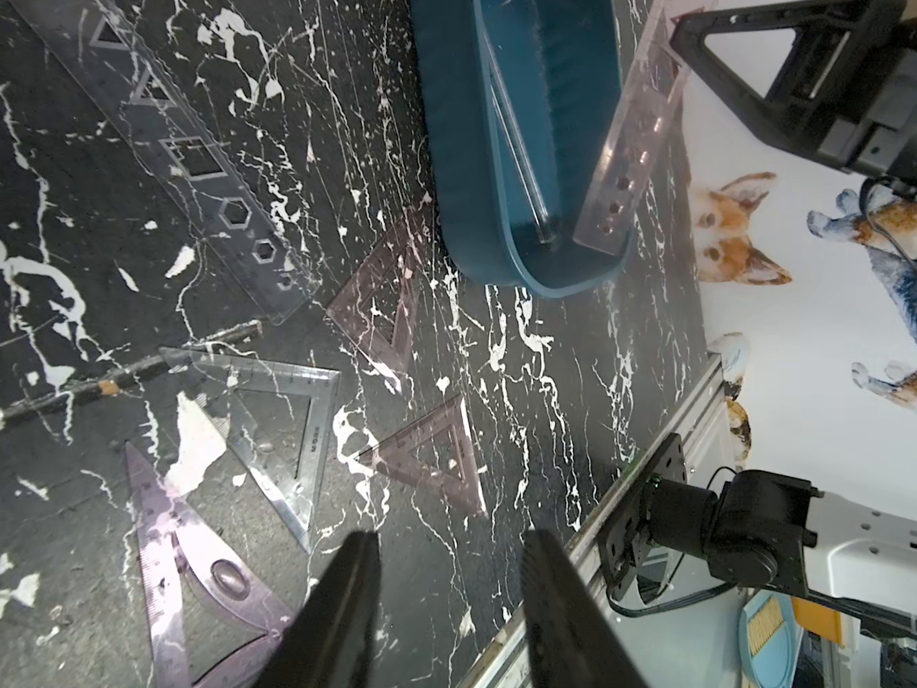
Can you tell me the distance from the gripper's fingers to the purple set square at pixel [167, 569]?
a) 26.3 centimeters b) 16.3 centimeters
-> b
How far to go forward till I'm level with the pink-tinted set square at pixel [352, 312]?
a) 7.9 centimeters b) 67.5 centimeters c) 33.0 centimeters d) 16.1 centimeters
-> d
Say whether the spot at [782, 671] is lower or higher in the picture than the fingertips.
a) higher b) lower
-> b
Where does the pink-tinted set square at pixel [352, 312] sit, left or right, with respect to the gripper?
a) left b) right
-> a
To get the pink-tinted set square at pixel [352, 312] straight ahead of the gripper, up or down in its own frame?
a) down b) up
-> a
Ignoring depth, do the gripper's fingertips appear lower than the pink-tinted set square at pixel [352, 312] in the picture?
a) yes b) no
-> a
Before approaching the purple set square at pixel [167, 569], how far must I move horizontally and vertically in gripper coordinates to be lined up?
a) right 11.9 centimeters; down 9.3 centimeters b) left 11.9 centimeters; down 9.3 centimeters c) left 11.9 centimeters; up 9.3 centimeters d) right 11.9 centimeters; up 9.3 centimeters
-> b
